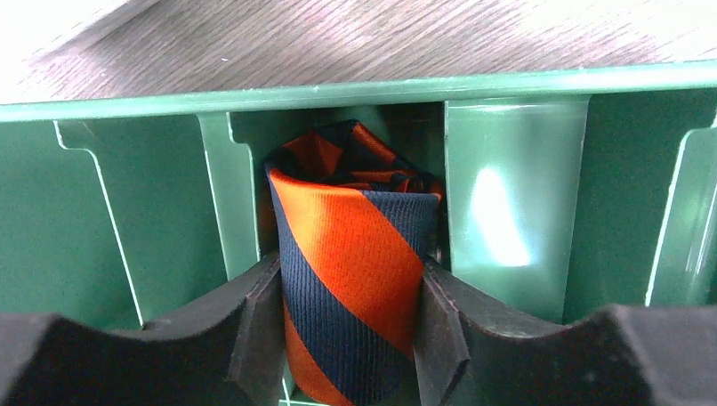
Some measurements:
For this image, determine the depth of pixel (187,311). Around 8.4 centimetres.
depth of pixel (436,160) Estimated at 17.4 centimetres.
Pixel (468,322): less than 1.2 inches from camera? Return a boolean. false
